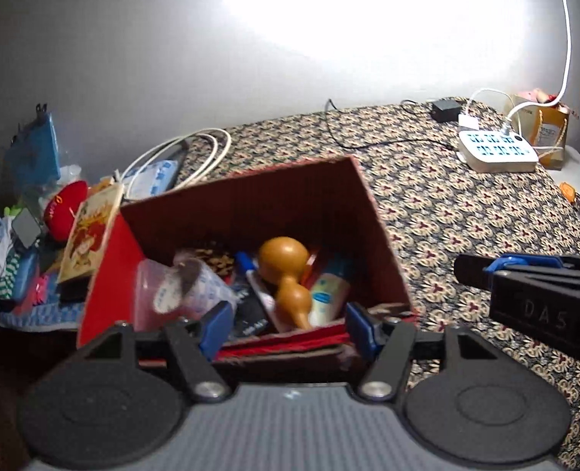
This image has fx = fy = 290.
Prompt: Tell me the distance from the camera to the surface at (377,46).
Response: 49.7cm

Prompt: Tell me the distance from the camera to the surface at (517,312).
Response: 7.2cm

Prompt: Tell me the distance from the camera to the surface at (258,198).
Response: 32.2cm

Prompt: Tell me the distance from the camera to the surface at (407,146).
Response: 48.8cm

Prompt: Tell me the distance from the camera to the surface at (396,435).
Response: 4.3cm

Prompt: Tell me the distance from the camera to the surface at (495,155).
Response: 39.2cm

